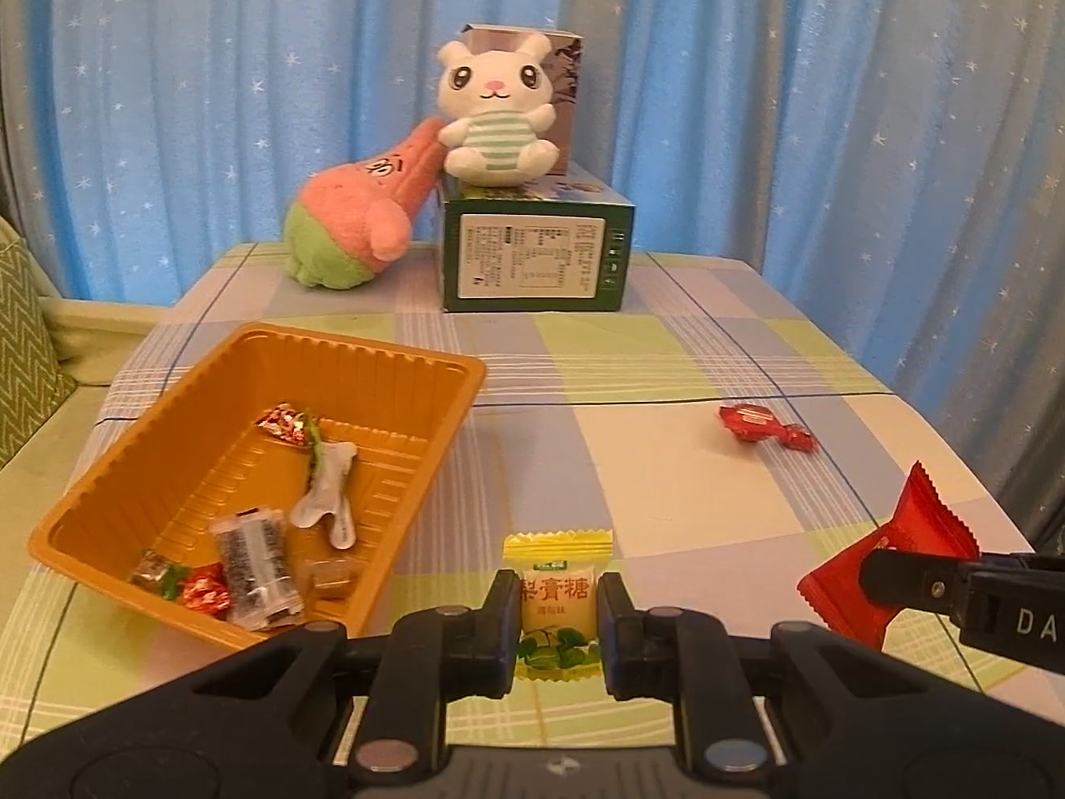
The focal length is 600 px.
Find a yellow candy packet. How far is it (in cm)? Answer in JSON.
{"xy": [558, 567], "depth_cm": 14.9}
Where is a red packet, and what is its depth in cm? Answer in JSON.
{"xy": [926, 527], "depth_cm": 18.7}
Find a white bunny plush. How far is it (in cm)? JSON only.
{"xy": [495, 94], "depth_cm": 54.4}
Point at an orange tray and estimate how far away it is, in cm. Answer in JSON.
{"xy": [193, 463], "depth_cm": 36.9}
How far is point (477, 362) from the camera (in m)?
0.432
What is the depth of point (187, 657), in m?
0.270
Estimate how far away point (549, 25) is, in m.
0.757
